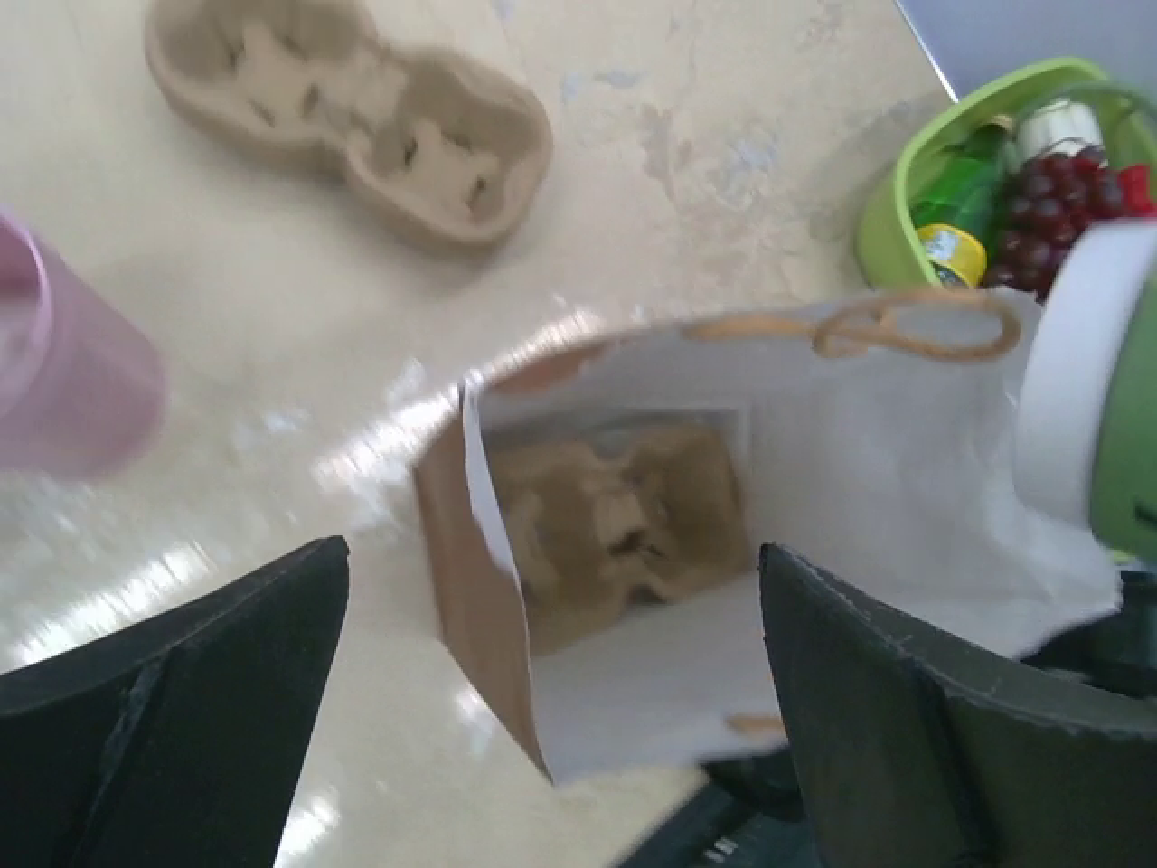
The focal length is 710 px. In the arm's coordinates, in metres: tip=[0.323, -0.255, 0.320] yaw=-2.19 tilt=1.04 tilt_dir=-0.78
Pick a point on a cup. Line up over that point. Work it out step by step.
Cup: pixel (82, 375)
Going straight down, the gripper lands at: (520, 557)
Gap right in the image ≈ -0.158 m
Gap up in the image ≈ 0.075 m
Image right, in the arm's axes = (cos(yaw), sin(yaw)) = (cos(-2.19), sin(-2.19)) = (-0.580, -0.814)
Image up, in the arm's axes = (-sin(yaw), cos(yaw)) = (0.814, -0.580)
Move = gap right · image right + gap up · image up = -0.158 · (-0.580, -0.814) + 0.075 · (0.814, -0.580) = (0.153, 0.085) m
Goal = tip + move = (0.323, -0.255) + (0.153, 0.085) = (0.476, -0.170) m
Length of the move = √(0.153² + 0.085²) = 0.175 m
Lined up before moving (within 0.02 m)? 0.175 ≥ 0.02, so no
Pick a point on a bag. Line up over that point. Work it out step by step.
Bag: pixel (854, 443)
Going straight down, the gripper lands at: (520, 557)
Gap right in the image ≈ 0.191 m
Gap up in the image ≈ 0.058 m
Image right, in the arm's axes = (cos(yaw), sin(yaw)) = (cos(-2.19), sin(-2.19)) = (-0.580, -0.814)
Image up, in the arm's axes = (-sin(yaw), cos(yaw)) = (0.814, -0.580)
Move = gap right · image right + gap up · image up = 0.191 · (-0.580, -0.814) + 0.058 · (0.814, -0.580) = (-0.064, -0.189) m
Goal = tip + move = (0.323, -0.255) + (-0.064, -0.189) = (0.259, -0.444) m
Length of the move = √((-0.064)² + (-0.189)²) = 0.200 m
Lined up before moving (within 0.02 m)? 0.200 ≥ 0.02, so no
